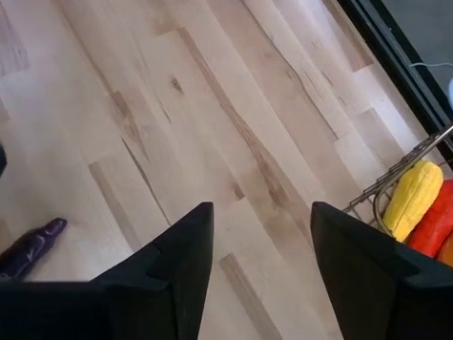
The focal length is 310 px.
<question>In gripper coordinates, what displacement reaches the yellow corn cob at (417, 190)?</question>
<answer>right: 190mm, down: 94mm, forward: 227mm</answer>
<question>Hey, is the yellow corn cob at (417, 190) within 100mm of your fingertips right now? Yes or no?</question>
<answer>no</answer>
